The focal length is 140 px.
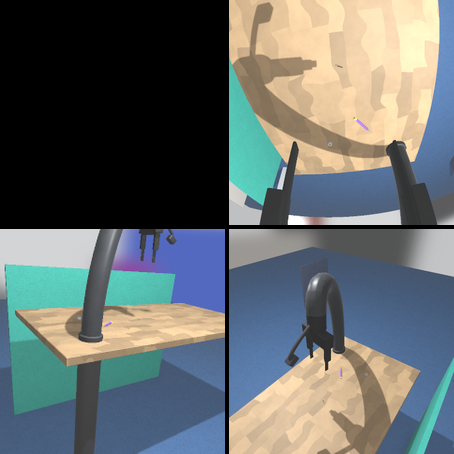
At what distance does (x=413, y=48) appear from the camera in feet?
1.13

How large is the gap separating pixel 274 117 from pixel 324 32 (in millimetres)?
336

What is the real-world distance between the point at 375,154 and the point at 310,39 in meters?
0.52

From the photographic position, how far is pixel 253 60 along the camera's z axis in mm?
354

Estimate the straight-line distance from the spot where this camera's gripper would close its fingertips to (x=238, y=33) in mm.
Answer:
433

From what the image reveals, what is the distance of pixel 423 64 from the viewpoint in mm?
370

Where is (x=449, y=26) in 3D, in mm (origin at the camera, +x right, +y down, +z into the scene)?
(934, -737, 835)

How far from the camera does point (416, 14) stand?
286mm

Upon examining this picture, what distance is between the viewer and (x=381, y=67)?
1.248ft

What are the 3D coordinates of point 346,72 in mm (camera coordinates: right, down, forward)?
(15, -112, 390)

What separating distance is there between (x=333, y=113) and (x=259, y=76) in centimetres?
27.0

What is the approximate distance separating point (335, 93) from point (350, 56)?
0.12m

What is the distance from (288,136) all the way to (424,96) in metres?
0.52

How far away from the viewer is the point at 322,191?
239.8 cm

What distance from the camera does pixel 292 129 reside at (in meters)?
0.51

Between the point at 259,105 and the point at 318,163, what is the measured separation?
14.68 inches

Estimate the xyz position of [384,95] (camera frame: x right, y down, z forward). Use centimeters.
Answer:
(13.6, -5.2, 43.5)

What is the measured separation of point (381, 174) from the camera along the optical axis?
2061 mm

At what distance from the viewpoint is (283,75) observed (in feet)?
1.28
